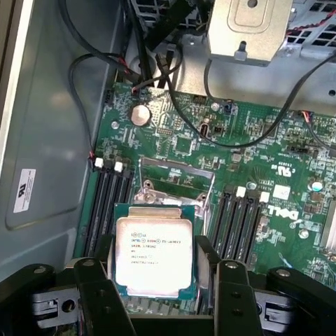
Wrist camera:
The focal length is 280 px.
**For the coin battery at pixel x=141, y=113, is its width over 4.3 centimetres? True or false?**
False.

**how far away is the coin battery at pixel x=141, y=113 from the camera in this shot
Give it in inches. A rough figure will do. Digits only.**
11

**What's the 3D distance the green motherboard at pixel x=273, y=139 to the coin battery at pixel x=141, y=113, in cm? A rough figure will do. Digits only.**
13

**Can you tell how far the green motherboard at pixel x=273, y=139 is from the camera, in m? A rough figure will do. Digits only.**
0.26

